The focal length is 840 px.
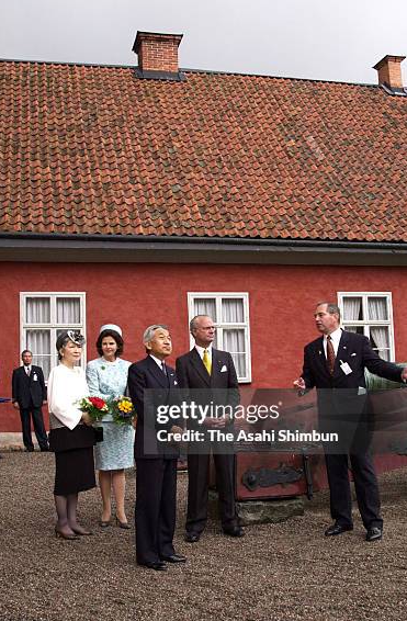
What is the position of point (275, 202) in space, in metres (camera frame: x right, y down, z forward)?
(1.34, -2.00, 15.44)

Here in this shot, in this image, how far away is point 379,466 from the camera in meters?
7.62

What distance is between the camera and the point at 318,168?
54.9 feet

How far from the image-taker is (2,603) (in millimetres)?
4742

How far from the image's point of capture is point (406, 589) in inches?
195

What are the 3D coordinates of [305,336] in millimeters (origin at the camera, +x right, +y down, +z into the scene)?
(1851, 468, 15167)

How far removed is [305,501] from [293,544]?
1.73 m

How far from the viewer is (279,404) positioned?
7227 millimetres

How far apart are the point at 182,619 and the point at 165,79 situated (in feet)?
52.1

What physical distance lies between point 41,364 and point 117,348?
7.20 metres

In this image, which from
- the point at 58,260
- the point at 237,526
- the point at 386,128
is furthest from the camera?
the point at 386,128

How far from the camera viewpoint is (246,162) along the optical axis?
646 inches

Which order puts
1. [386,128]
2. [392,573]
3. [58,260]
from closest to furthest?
[392,573]
[58,260]
[386,128]

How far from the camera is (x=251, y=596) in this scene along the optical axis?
4887 mm

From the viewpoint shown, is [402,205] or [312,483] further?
[402,205]

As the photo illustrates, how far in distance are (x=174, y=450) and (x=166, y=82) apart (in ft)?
46.5

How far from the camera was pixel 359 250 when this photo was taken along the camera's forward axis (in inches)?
583

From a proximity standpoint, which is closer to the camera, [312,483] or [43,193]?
[312,483]

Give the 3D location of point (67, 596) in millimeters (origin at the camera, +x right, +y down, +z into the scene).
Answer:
(-801, 1682, 4916)

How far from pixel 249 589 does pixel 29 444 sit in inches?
350

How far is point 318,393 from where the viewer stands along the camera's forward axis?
687 centimetres

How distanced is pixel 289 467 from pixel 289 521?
0.46m
